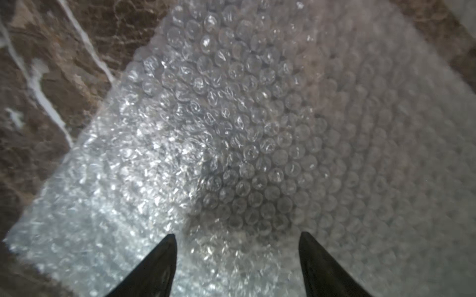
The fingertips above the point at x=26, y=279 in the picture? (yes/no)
Yes.
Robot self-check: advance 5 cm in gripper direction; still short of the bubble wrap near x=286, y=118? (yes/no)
no
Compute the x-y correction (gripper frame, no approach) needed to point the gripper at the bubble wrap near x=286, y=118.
It's 2.9 cm right and 5.7 cm up in the gripper's frame.
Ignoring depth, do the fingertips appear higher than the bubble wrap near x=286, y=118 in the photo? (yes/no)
No.
